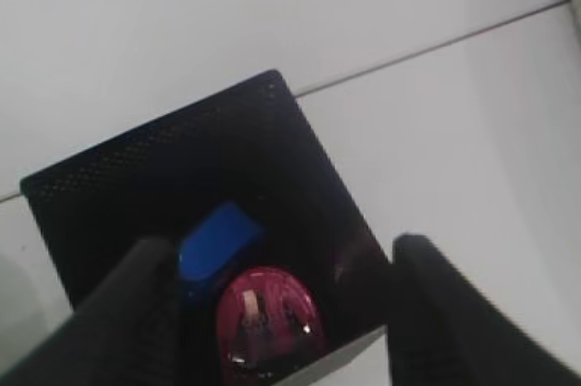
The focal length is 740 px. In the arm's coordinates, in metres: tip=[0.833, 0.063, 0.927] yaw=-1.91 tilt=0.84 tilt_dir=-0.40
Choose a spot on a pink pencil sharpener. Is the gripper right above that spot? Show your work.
Pink pencil sharpener: at (267, 320)
Where the gripper would land: (262, 342)
Error right in the image ≈ 0.001 m
Error up in the image ≈ 0.005 m
Image right, in the arm's axes = (cos(yaw), sin(yaw)) = (cos(-1.91), sin(-1.91)) = (-0.333, -0.943)
Image up, in the arm's axes = (-sin(yaw), cos(yaw)) = (0.943, -0.333)
Move = error right × image right + error up × image up = 0.001 × (-0.333, -0.943) + 0.005 × (0.943, -0.333) = (0.004, -0.003) m
New position = tip + move = (0.833, 0.063) + (0.004, -0.003) = (0.837, 0.060) m
Distance to move = √(0.004² + (-0.003)²) = 0.005 m
Lined up (within 0.02 m)? 0.005 < 0.02, so yes
